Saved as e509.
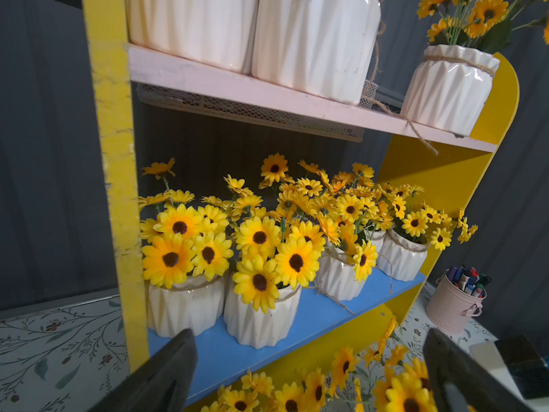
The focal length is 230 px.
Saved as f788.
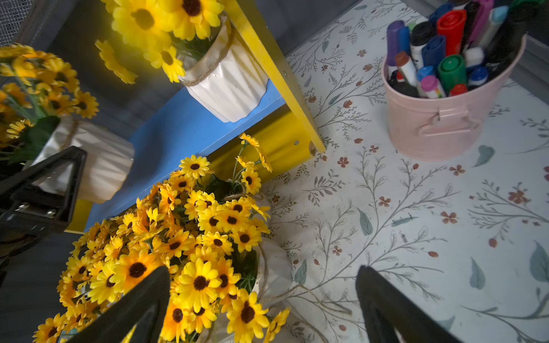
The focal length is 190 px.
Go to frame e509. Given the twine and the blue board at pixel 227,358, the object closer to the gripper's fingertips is the blue board.
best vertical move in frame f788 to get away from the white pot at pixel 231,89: down
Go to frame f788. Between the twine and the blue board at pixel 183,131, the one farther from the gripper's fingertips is the blue board.
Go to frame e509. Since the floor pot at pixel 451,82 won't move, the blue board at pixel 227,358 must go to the right in the image to meet it.
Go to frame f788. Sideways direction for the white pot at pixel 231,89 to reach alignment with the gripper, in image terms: right.
